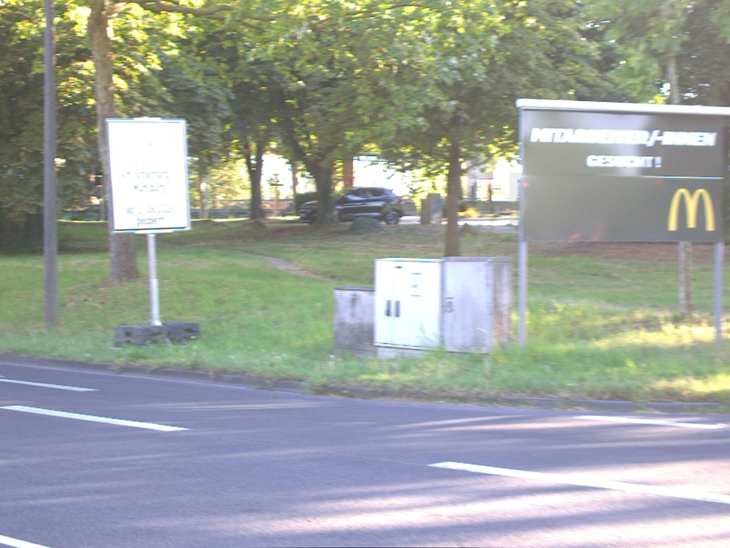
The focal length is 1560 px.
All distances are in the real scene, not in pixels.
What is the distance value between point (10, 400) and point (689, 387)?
704cm

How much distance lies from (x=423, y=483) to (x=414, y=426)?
360 cm

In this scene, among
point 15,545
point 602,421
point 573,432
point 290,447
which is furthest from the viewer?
point 602,421

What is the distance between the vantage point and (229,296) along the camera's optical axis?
27091 millimetres

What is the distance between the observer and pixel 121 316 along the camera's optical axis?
26447mm

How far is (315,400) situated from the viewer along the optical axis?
1688cm

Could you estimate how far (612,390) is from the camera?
15465mm

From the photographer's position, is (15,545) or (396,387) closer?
(15,545)

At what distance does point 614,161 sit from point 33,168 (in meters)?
27.6

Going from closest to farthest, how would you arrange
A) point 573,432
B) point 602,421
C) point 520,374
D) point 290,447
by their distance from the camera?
1. point 290,447
2. point 573,432
3. point 602,421
4. point 520,374

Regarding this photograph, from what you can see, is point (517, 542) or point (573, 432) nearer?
point (517, 542)

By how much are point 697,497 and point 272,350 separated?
438 inches

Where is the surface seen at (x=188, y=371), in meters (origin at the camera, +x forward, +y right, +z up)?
(19.66, -2.22, -1.22)

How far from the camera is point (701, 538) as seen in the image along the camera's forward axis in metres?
8.38

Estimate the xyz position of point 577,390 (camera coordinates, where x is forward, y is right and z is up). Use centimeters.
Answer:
(1571, 214, -116)

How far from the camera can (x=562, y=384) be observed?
1595cm

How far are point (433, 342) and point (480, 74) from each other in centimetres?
1533

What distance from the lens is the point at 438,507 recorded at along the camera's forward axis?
9.42 meters

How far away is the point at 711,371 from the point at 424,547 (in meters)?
8.76

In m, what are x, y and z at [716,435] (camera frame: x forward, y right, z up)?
(13.23, 2.98, -1.36)

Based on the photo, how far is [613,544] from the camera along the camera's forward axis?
8.18 meters

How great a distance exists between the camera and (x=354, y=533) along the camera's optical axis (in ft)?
28.4

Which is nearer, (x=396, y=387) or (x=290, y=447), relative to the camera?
(x=290, y=447)
